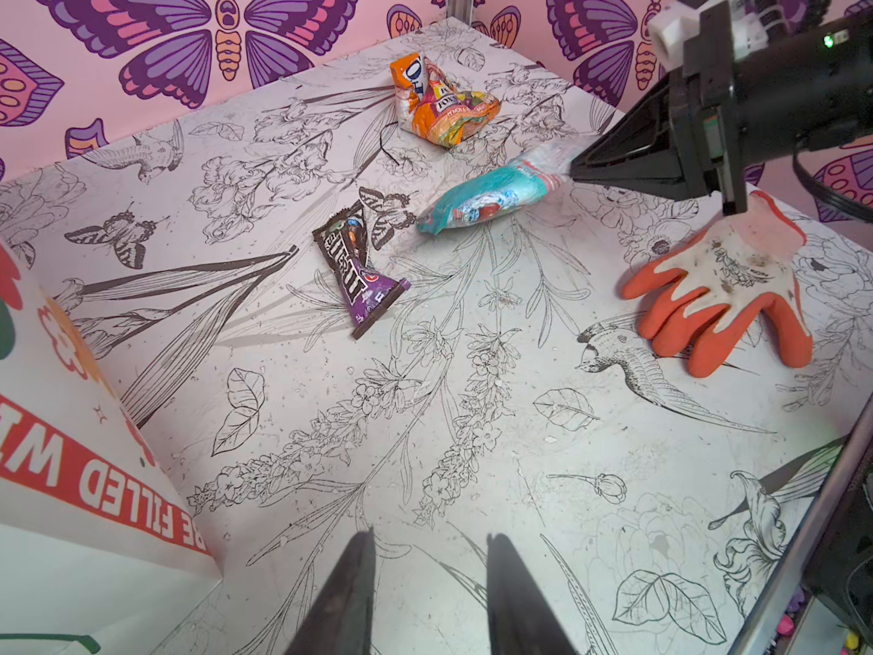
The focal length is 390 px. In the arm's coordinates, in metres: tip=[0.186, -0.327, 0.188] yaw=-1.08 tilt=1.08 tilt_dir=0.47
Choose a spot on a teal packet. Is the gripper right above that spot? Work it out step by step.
Teal packet: at (488, 196)
Where the gripper would land: (419, 599)
Error right in the image ≈ 0.051 m
Error up in the image ≈ 0.256 m
Image right, in the arm's axes = (cos(yaw), sin(yaw)) = (cos(-1.08), sin(-1.08)) = (0.471, -0.882)
Image up, in the arm's axes = (-sin(yaw), cos(yaw)) = (0.882, 0.471)
Move = error right × image right + error up × image up = 0.051 × (0.471, -0.882) + 0.256 × (0.882, 0.471) = (0.250, 0.076) m
New position = tip + move = (0.186, -0.327) + (0.250, 0.076) = (0.436, -0.251) m
Length of the move = √(0.250² + 0.076²) = 0.261 m
Lined up (within 0.02 m)? 0.261 ≥ 0.02, so no
